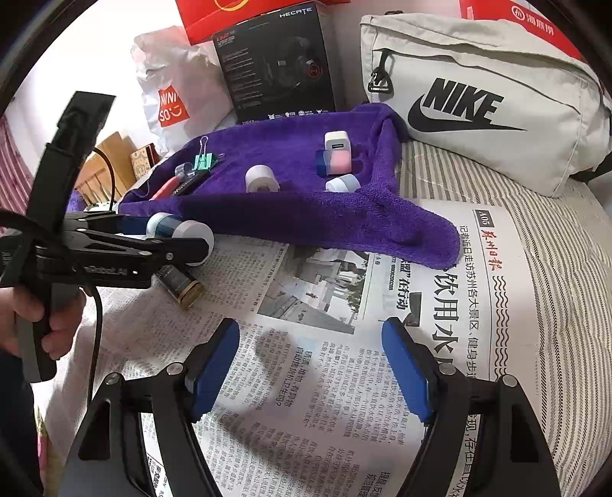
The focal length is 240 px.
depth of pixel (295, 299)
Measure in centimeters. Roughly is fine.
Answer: 14
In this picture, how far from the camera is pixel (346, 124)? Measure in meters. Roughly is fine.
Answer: 0.27
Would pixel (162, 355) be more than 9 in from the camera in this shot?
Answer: No
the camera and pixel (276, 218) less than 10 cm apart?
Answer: No
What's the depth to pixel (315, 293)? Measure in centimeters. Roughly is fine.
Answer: 15
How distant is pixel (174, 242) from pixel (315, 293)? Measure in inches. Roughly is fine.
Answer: 4
